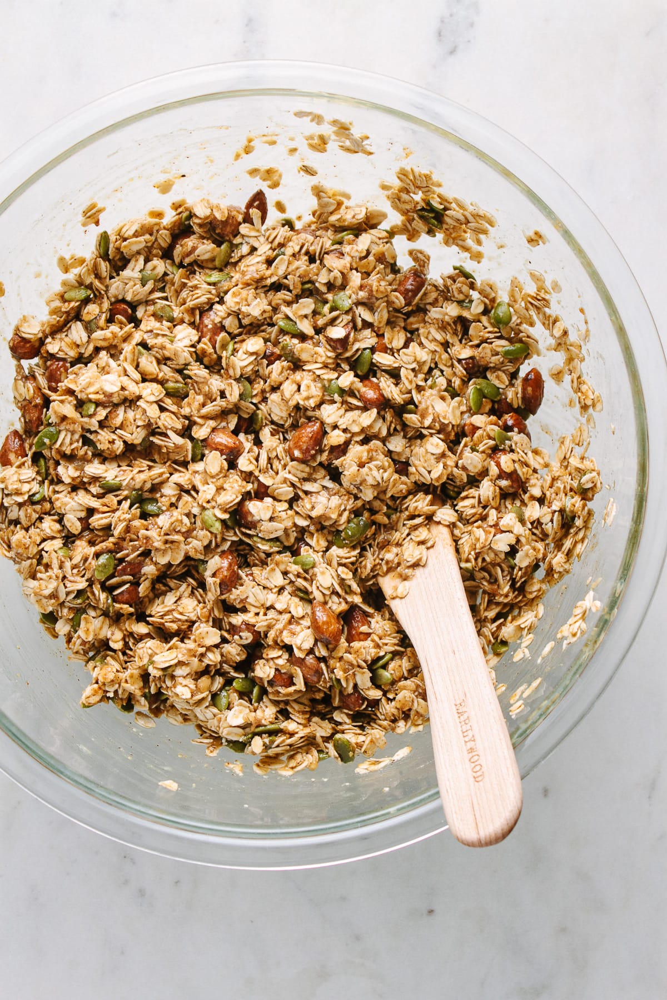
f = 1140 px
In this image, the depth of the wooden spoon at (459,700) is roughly 48.3 centimeters.
